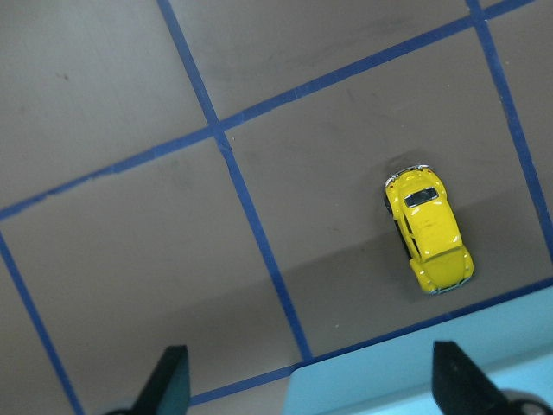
remaining stroke from the gripper tips to the yellow beetle car located at <416, 196>:
176 millimetres.
L/R offset from the fingertips to the yellow beetle car located at <416, 196>:
Right: 101 millimetres.
